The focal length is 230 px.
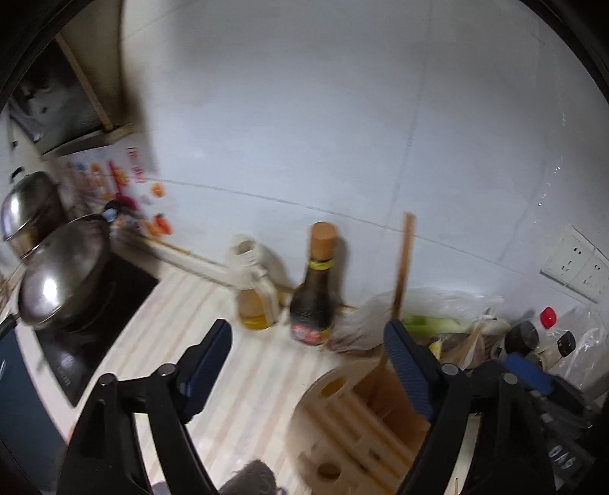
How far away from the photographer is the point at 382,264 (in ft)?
1.066

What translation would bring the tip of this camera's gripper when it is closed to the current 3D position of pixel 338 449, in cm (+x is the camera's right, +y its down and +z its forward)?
(2.6, 11.5, 0.5)

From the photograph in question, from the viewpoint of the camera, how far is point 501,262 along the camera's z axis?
0.797ft

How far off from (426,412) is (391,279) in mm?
294

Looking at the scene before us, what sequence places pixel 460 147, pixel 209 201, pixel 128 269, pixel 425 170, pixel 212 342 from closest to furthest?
1. pixel 212 342
2. pixel 460 147
3. pixel 425 170
4. pixel 209 201
5. pixel 128 269

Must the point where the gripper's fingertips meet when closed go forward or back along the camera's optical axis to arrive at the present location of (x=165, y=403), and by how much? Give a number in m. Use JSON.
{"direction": "back", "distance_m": 0.079}

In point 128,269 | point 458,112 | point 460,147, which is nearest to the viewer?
point 458,112

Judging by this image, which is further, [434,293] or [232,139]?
[434,293]

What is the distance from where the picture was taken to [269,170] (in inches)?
11.07

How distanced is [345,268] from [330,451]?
0.861 feet

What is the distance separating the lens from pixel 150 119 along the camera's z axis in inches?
10.47

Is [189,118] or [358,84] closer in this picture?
[358,84]

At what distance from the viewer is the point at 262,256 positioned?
1.063 feet

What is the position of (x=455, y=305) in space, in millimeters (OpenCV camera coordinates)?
(217, 69, 282)

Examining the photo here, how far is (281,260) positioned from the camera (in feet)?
1.292

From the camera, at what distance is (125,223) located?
52.1cm

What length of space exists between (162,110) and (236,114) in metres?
0.143

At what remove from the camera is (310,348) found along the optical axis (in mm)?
403

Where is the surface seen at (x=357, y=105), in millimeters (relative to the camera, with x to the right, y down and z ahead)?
(52, -153, 193)

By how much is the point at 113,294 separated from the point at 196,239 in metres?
0.284

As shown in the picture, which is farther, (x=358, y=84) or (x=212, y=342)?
(x=358, y=84)

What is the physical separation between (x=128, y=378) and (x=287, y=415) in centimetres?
31.3

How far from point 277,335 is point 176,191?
32.7cm

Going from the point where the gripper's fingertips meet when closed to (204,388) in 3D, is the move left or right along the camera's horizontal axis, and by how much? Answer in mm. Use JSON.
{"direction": "left", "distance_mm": 39}

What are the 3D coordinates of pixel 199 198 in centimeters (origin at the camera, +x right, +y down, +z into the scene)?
(-18.0, -10.2, 35.6)

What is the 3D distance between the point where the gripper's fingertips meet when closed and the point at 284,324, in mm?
320

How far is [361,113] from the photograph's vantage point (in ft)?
0.648
